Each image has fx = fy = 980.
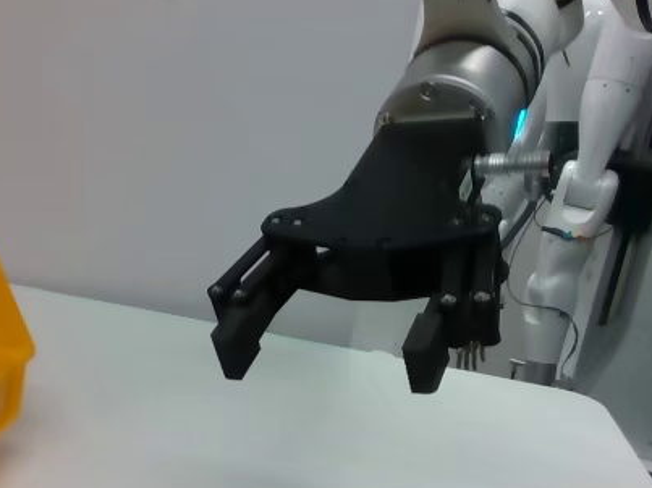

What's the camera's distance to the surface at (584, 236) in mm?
1756

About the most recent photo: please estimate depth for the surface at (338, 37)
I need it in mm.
778

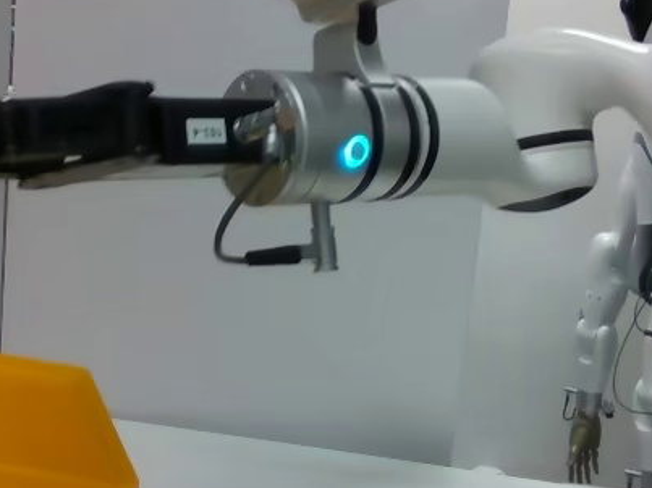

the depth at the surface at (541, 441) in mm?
2388

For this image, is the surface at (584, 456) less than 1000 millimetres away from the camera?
no

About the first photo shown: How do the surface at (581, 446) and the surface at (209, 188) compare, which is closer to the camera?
surface at (581, 446)

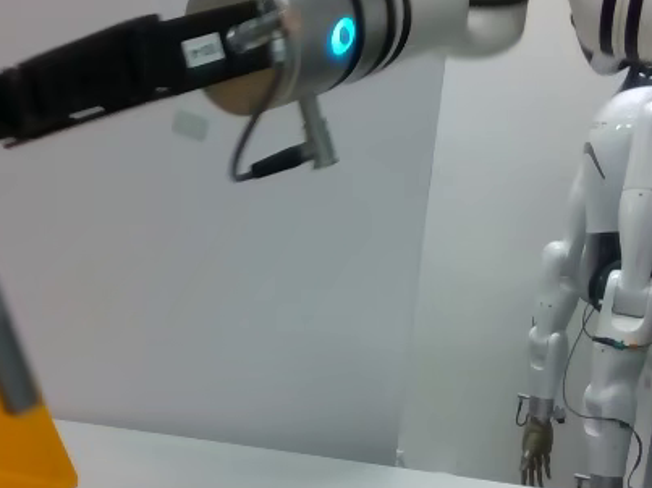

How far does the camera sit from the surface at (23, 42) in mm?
803

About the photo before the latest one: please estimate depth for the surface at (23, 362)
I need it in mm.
523

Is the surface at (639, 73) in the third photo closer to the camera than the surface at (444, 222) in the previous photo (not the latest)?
no

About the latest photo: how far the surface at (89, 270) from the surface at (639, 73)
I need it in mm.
1454

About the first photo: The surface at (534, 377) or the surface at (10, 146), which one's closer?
surface at (10, 146)

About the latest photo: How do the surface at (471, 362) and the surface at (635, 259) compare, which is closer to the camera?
surface at (635, 259)

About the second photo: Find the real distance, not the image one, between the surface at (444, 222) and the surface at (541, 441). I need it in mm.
1705

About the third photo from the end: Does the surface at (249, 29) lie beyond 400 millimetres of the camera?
yes

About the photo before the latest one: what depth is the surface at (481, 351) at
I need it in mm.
2399

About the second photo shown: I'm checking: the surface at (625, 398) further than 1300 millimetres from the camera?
yes

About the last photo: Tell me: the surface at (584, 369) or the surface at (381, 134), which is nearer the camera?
surface at (381, 134)

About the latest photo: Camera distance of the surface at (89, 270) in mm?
820

